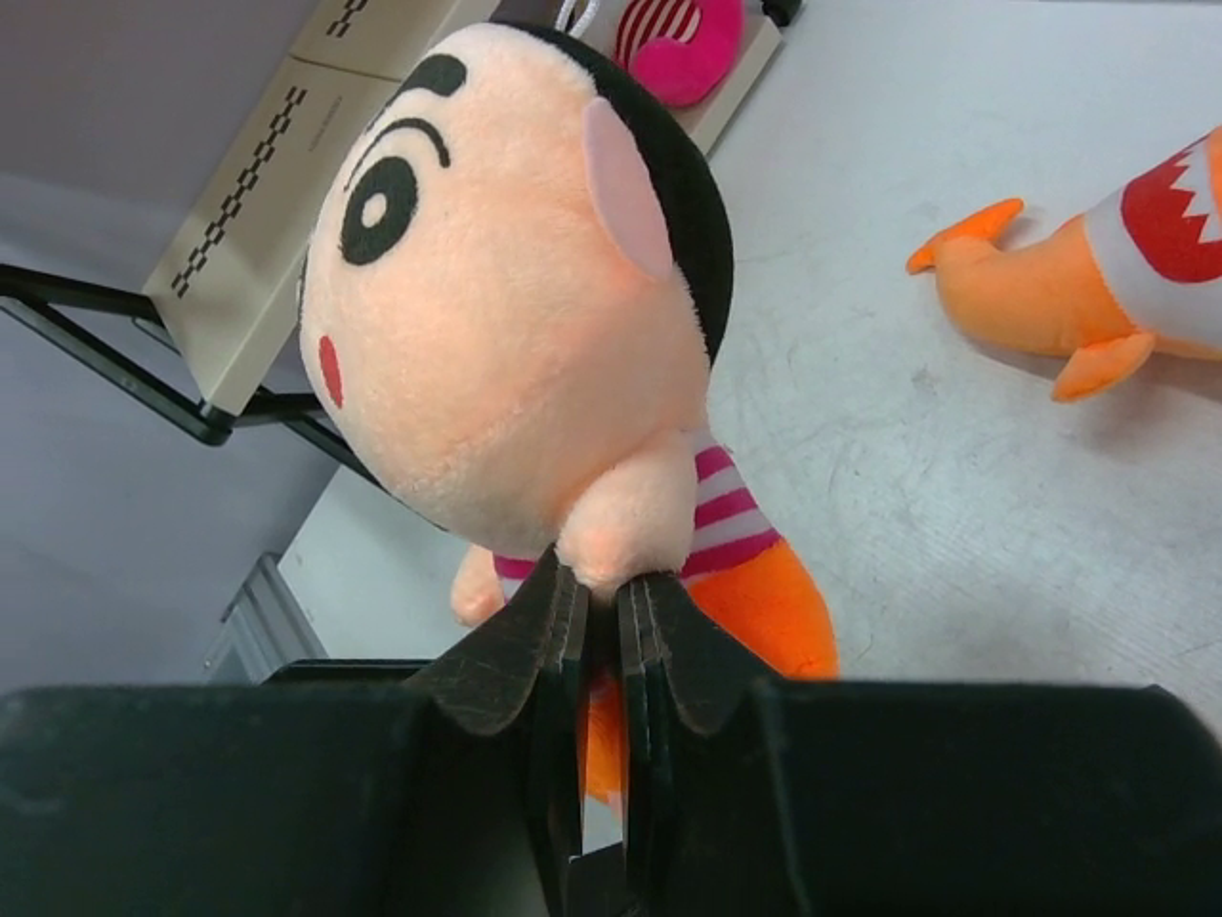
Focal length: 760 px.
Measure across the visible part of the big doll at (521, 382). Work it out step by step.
True size: about 7.4 cm
Opposite edges: (341, 429), (724, 331)
Size in the image = sqrt((724 - 341)^2 + (429 - 331)^2) = 395 px
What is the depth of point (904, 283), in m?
0.47
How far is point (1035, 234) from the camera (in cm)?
42.5
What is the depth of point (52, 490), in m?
0.64
